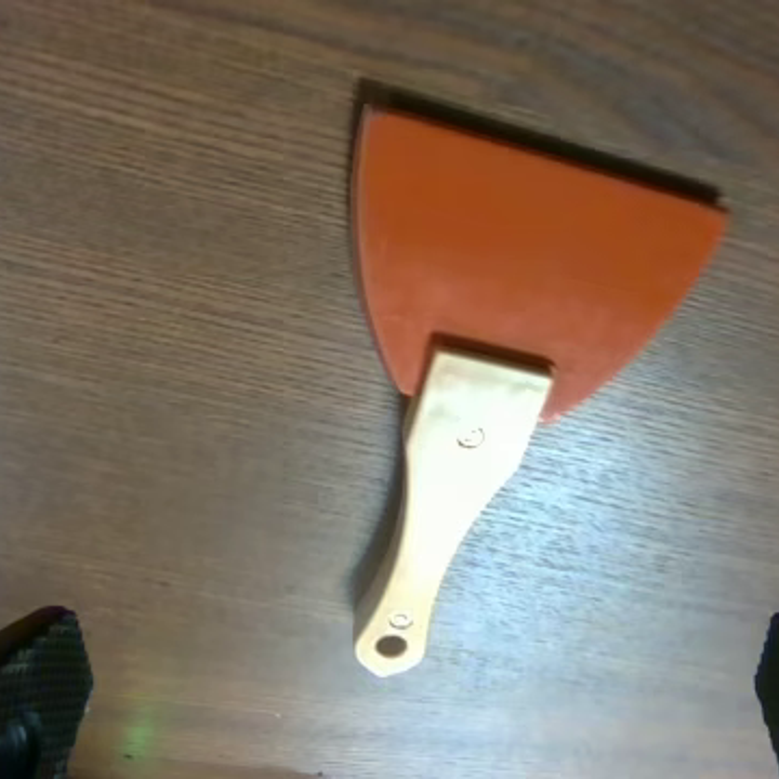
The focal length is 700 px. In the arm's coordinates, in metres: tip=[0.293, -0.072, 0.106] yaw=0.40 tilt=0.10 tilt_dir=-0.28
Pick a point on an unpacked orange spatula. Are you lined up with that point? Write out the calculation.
Unpacked orange spatula: at (535, 258)
Spot straight below the gripper: (388, 332)
Gap right in the picture ~ 0.039 m
Gap up in the picture ~ 0.019 m
Picture right, in the arm's axes = (cos(yaw), sin(yaw)) = (cos(0.40), sin(0.40)) = (0.921, 0.389)
Picture up, in the arm's axes = (-sin(yaw), cos(yaw)) = (-0.389, 0.921)
Move = gap right * picture right + gap up * picture up = 0.039 * (0.921, 0.389) + 0.019 * (-0.389, 0.921) = (0.029, 0.033) m
Target = tip + move = (0.293, -0.072) + (0.029, 0.033) = (0.322, -0.039) m
Length of the move = sqrt(0.029**2 + 0.033**2) = 0.044 m
Lined up (within 0.02 m)? 0.044 >= 0.02, so no
